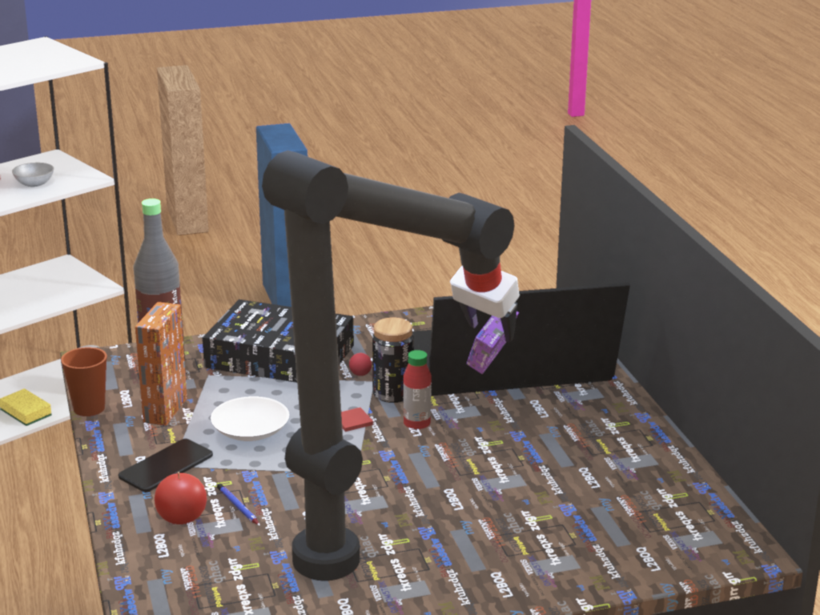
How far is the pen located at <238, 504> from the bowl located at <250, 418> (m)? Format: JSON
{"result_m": 0.25}
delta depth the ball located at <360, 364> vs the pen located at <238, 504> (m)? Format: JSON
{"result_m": 0.35}
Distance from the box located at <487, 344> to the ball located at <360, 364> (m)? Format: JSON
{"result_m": 0.44}
